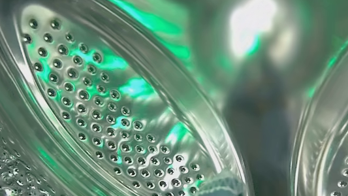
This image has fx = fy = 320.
What is the depth value of the spot at (315, 102), in m? Digits only. 0.261
From the camera, how far is the spot at (179, 180), in m? Digits only. 0.354
Estimate how far from the lens the spot at (139, 192) is. In m, please. Digits only. 0.377
The spot at (229, 134) or the spot at (342, 19): which one is nearer the camera? spot at (342, 19)
I wonder if the spot at (178, 190) is further away from the camera than the spot at (335, 42). yes
